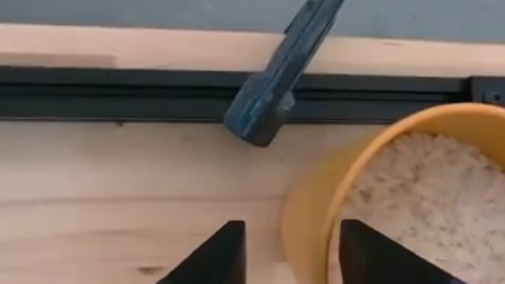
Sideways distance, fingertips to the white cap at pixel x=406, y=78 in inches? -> I don't see the white cap anywhere in the frame.
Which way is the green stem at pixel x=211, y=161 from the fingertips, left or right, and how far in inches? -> I can't spot any green stem.
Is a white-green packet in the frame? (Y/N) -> N.
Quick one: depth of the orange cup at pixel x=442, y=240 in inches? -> Depth: 5.3 inches.
